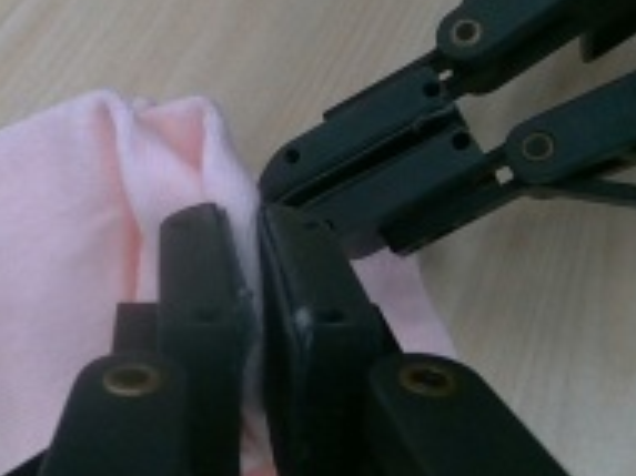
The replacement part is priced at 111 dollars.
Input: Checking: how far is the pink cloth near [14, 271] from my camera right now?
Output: 10.3 cm.
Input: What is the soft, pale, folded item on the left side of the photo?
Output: It is a piece of pink cloth.
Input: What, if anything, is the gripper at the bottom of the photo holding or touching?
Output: A pink cloth
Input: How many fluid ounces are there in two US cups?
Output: 16 US fluid ounces
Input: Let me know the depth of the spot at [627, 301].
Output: 18.6 cm.
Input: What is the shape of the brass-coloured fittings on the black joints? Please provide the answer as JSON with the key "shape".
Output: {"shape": "round"}
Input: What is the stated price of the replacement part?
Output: The replacement part is priced at 111 dollars.
